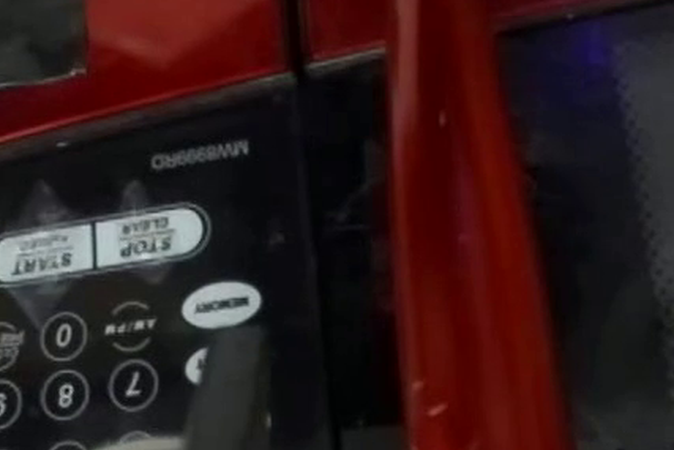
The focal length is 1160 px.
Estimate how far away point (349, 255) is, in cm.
24.5
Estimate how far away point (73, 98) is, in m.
0.27
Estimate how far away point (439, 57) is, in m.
0.22
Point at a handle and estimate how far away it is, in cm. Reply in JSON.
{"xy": [461, 288], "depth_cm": 20.5}
